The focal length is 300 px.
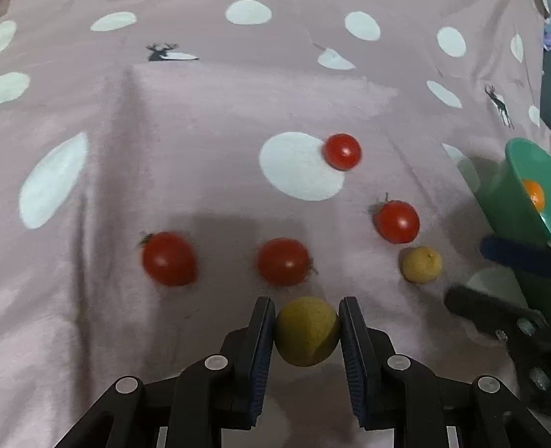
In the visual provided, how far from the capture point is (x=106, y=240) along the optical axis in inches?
5.82

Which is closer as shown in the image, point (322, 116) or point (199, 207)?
point (199, 207)

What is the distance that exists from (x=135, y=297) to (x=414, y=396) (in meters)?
0.14

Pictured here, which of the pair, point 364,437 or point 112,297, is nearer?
point 364,437

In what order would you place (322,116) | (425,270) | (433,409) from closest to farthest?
(433,409) < (425,270) < (322,116)

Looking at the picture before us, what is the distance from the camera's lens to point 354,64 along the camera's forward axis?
354mm

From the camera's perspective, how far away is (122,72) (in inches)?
8.17

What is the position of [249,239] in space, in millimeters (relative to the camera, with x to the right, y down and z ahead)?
(-16, 9, 185)

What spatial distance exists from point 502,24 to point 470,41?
4.19 inches

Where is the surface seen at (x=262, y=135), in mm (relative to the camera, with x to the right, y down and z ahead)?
(-11, -72, 239)

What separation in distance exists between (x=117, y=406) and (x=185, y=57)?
0.33 metres

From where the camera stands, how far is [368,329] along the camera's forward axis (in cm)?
9.4

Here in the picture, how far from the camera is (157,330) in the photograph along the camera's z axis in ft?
0.46

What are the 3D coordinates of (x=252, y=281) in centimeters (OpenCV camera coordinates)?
(-1.4, 3.2, 16.9)

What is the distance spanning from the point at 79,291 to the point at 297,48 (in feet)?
1.19

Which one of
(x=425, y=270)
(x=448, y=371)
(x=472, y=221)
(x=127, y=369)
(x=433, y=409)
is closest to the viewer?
(x=433, y=409)

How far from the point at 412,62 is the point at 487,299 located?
0.46 m

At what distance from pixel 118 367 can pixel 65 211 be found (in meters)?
0.09

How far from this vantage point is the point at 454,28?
1.439ft

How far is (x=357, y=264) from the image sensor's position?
18.9 cm

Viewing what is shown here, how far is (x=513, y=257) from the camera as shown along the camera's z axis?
13.8 centimetres

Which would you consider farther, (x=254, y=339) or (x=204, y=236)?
(x=204, y=236)

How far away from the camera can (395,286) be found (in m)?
0.18
